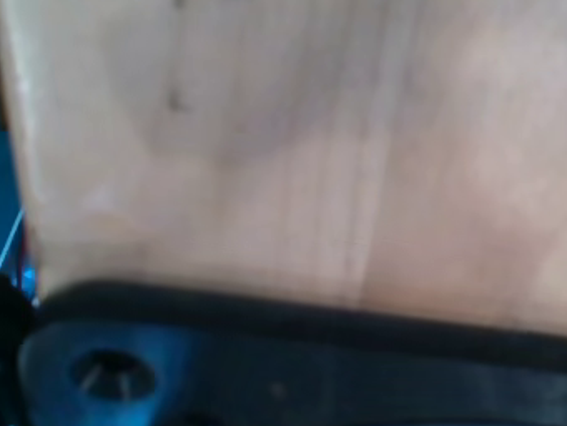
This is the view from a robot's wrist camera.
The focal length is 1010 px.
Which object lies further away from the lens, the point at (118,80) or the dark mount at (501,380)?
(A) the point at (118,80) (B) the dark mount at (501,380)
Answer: (B)
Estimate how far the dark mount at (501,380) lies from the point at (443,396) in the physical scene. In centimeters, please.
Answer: 0.8 cm
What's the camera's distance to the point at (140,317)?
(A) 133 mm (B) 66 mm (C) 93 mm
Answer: (A)
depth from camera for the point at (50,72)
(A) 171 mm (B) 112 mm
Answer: (B)
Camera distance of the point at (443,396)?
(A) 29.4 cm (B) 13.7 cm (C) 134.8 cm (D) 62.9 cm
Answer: (B)
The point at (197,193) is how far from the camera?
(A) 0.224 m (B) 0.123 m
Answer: (B)
